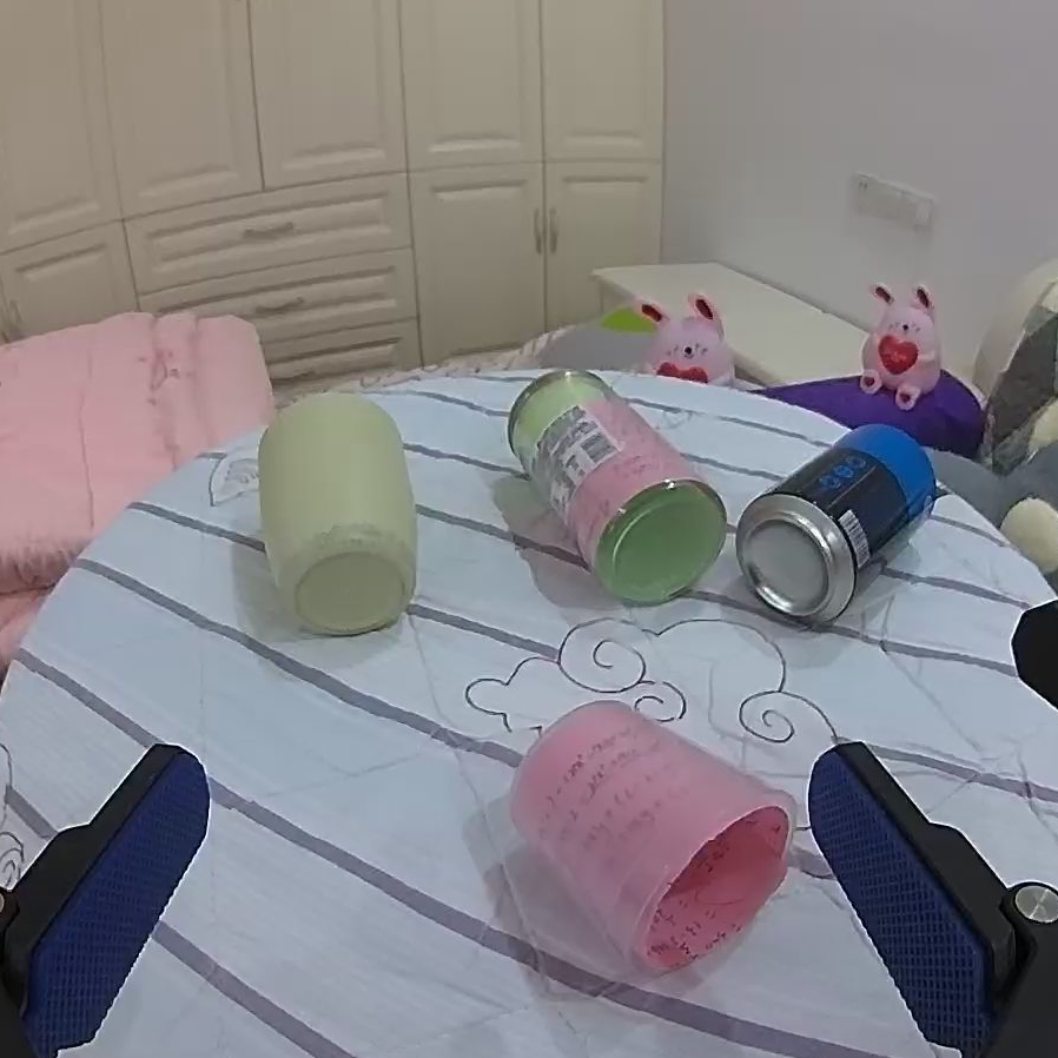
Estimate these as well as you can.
Would a student be correct in claiming the camera is closer to the pale green cup seen at (x=332, y=470) than to the pink translucent cup seen at (x=667, y=842)?
Options: no | yes
no
If a tool sweeps the pale green cup seen at (x=332, y=470) leftward in the camera image, does the pale green cup seen at (x=332, y=470) get closer to the blue-and-black can seen at (x=824, y=523)?
Options: yes | no
no
If you tore the picture into two strips with a vertical tear separating the blue-and-black can seen at (x=824, y=523) from the pale green cup seen at (x=332, y=470), which strip would the blue-and-black can seen at (x=824, y=523) be on, the right or left strip?
Options: right | left
right
